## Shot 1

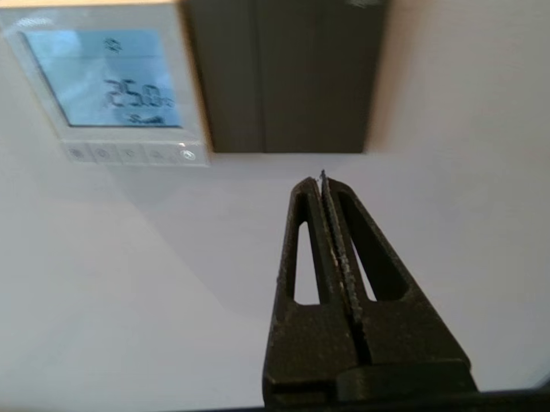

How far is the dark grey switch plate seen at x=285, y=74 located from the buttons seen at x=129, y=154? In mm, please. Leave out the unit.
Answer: 111
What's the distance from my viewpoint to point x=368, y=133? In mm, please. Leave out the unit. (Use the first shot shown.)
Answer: 218
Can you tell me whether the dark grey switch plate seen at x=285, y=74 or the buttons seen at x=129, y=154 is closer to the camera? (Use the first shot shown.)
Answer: dark grey switch plate
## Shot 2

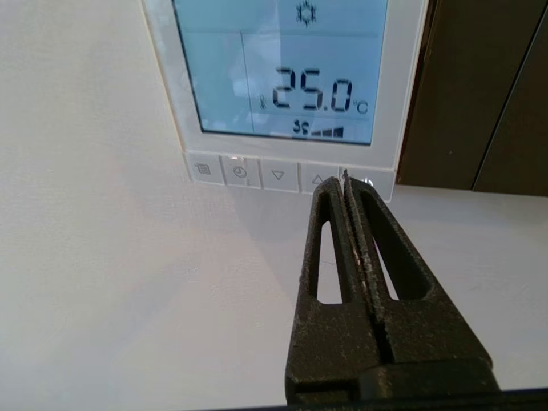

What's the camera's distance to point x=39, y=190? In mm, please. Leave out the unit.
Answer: 235
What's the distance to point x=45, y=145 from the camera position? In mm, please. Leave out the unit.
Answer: 210
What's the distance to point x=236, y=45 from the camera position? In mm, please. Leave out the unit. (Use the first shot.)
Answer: 188
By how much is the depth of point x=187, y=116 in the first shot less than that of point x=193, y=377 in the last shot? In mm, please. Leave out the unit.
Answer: 144
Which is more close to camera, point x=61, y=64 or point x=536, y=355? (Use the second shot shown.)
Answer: point x=61, y=64
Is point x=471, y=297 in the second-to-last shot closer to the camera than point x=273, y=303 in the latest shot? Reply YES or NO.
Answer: NO
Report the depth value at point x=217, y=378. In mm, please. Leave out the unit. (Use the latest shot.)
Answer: 349
